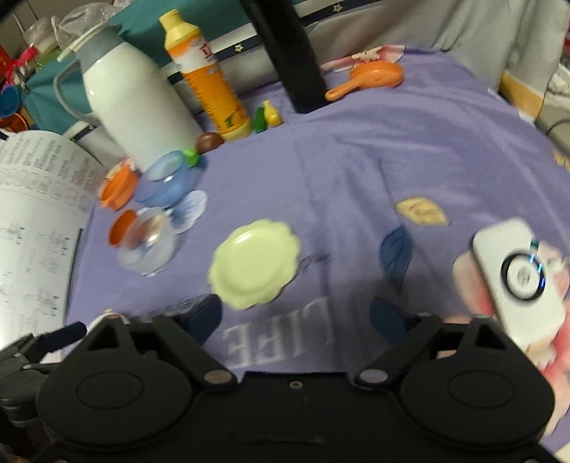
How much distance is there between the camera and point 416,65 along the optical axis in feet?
1.197

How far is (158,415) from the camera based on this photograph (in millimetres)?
39

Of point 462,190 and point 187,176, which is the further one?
point 187,176

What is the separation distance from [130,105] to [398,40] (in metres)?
0.486

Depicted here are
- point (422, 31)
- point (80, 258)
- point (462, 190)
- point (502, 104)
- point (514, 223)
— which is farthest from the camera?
point (80, 258)

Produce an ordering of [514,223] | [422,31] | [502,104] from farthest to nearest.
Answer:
[422,31] → [502,104] → [514,223]

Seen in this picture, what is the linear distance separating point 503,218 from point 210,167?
0.389 m

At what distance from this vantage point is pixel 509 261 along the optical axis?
0.491ft

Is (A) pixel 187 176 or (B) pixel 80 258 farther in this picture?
(B) pixel 80 258

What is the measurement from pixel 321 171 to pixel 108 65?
0.371m

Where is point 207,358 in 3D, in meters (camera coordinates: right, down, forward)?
(-0.023, 0.033, 0.063)

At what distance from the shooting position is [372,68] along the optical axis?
15.18 inches

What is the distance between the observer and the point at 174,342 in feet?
0.225

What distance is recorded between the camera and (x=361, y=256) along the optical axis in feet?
0.718

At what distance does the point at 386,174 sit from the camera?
0.848 ft

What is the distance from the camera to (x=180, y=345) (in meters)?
0.067

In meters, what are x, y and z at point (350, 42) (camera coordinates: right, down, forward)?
(0.099, -0.345, 0.374)

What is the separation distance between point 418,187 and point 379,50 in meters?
0.340

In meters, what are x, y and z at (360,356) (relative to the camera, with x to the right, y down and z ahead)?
(0.048, 0.089, 0.175)

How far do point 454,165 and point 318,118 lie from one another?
0.203 m

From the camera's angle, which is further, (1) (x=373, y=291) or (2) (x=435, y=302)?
(1) (x=373, y=291)

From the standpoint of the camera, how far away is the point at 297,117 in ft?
1.254

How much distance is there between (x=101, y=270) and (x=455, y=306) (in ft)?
1.609
